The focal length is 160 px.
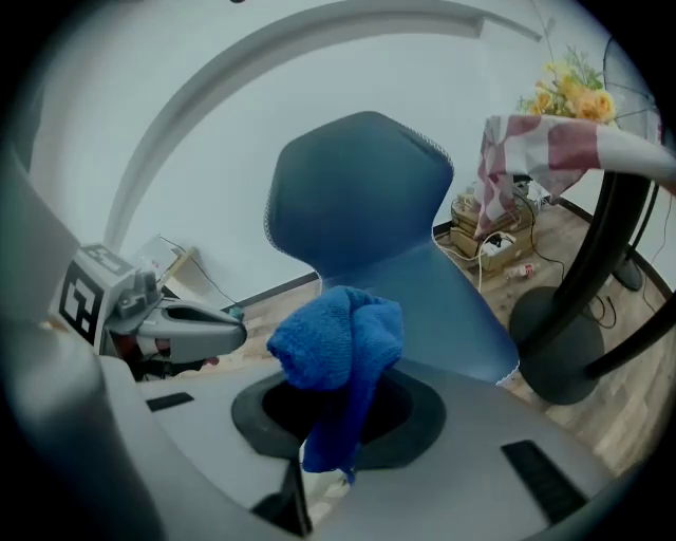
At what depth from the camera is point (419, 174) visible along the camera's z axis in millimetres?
306

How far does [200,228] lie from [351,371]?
1283mm

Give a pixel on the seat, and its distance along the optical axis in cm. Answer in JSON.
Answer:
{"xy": [445, 297], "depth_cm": 30.3}

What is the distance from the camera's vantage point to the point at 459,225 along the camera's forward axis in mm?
855

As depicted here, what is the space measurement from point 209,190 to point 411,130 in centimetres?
105.4

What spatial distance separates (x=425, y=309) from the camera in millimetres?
305

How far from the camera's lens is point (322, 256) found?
17.23 inches

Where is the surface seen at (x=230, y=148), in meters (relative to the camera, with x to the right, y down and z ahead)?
(-0.581, -0.644, 0.609)

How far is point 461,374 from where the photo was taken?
0.637 feet

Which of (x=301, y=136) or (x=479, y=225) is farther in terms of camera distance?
(x=479, y=225)

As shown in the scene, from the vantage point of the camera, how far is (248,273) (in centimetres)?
113.3

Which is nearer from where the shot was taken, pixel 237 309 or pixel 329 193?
pixel 329 193

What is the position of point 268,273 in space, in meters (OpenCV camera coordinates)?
(-0.558, 0.017, 1.157)

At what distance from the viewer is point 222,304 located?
1306 mm

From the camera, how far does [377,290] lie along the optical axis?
1.286 feet

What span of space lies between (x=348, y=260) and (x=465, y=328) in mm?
330

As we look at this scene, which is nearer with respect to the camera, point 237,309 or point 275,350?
point 275,350

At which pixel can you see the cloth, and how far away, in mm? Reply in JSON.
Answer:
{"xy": [340, 349], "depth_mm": 76}

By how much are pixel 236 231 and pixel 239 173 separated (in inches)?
14.65
